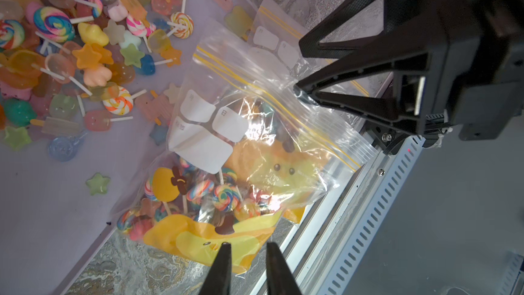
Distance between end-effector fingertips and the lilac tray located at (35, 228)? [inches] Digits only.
9.1
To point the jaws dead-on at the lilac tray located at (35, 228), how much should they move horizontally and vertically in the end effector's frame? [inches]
8.1 to the left; 2.9 down
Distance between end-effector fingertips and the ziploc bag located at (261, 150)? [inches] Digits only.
3.5
